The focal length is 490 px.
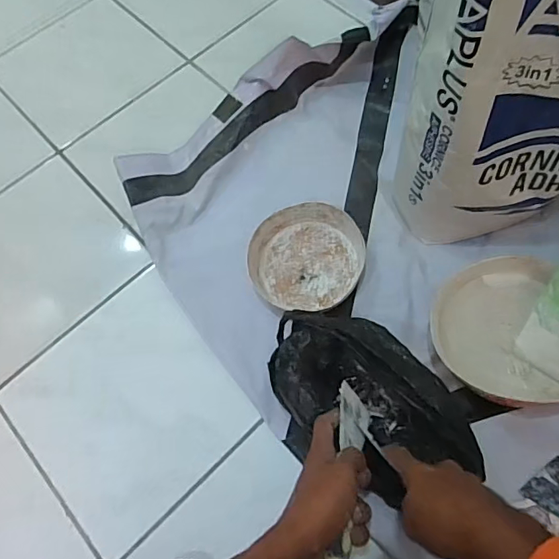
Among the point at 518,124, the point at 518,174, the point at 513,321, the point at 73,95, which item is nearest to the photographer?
the point at 518,124

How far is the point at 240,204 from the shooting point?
811 mm

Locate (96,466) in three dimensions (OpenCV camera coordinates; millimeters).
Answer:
(-245, 250, 693)

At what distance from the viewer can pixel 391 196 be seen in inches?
30.39

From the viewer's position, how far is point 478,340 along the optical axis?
2.181 feet

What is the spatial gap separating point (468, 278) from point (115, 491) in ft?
1.806

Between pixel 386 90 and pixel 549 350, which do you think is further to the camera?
pixel 386 90

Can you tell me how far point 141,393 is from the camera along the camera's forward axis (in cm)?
71.9

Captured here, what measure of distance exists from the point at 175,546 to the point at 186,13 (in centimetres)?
96.8

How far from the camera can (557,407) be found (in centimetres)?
61.6

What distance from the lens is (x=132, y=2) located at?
1.036 meters

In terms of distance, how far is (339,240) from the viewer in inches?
30.06

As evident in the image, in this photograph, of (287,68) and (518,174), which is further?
(287,68)

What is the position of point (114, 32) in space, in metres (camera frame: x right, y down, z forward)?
(-0.336, -0.505, 1.005)

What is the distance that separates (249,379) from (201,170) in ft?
1.178

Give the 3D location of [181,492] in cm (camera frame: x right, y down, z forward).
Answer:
(-12.6, 27.7, 66.8)

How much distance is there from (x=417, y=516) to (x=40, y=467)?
520 millimetres

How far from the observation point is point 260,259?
76.6cm

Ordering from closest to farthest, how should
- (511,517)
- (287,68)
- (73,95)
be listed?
(511,517) < (287,68) < (73,95)

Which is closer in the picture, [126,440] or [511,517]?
[511,517]

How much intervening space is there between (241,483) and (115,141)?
62.5cm

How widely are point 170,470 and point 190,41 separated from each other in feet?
2.619

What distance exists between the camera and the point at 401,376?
1.879 feet
